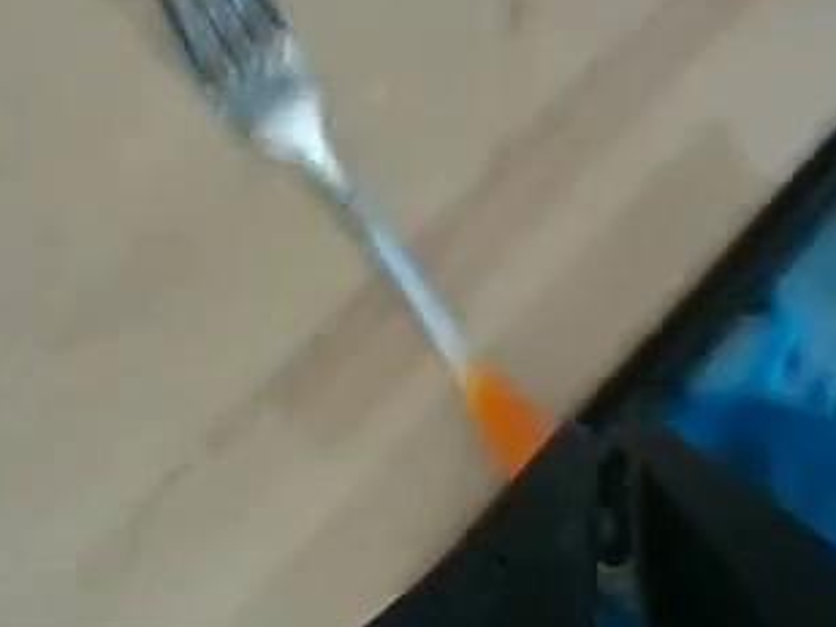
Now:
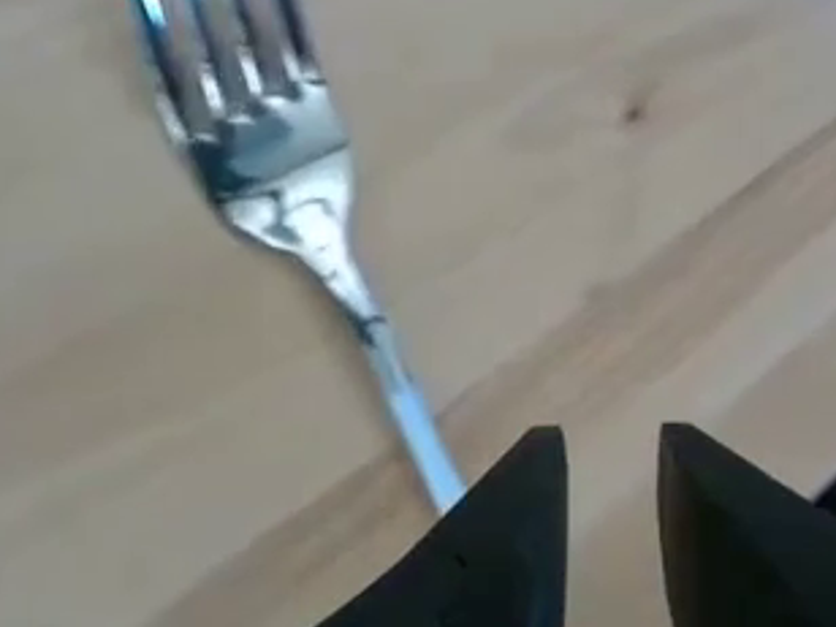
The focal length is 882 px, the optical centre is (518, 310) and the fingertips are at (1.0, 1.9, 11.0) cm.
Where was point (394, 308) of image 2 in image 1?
[362, 171]
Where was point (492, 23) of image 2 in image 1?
out of view
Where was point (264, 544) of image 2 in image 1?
[302, 349]
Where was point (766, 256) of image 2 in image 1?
[633, 100]
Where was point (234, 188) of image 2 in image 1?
[246, 125]
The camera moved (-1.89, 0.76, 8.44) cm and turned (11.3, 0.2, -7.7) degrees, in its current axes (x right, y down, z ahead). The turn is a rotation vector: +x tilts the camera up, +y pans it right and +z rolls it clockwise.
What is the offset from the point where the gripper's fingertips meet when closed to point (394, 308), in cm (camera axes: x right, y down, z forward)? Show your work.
Same point in image 1: (362, 171)
Lens distortion: small
Corrected for the turn = (362, 171) rotated by (-11.3, -0.2, 7.7) degrees = (369, 326)
Disparity in x = 369 − 394 = -25 px
Pixels from centre = 369 − 518 = -149 px
Depth = (focal length × move right − pixels from centre × move ahead) / disparity = (882 × (-1.89) − (-149) × 8.44) / (-25) = (-1666.98 − (-1257.56)) / (-25) = -409.42 / (-25) = 16.4 cm
Right of the camera = (x − centre x) × depth / focal length = (394 − 518) × 16.4 / 882 = -2.3 cm
Down from the camera = (y − centre y) × depth / focal length = (308 − 310) × 16.4 / 882 = 0.0 cm
Offset = (right, down, depth) − fingertips = (-2.3, 0.0, 16.4) − (1.0, 1.9, 11.0) = (-3.3, -1.9, 5.4) cm
Is that point where the fingertips would close? no
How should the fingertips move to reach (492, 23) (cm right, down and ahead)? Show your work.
Same point in image 1: out of view, so can't triangulate
Estimated depth ≈ 16.7 cm
Right of the camera = (x − centre x) × depth / focal length = (492 − 518) × 16.7 / 882 = -0.5 cm
Down from the camera = (y − centre y) × depth / focal length = (23 − 310) × 16.7 / 882 = -5.4 cm
Offset = (right, down, depth) − fingertips = (-0.5, -5.4, 16.7) − (1.0, 1.9, 11.0) = (-1.5, -7.3, 5.7) cm
Is that point where the fingertips would close? no
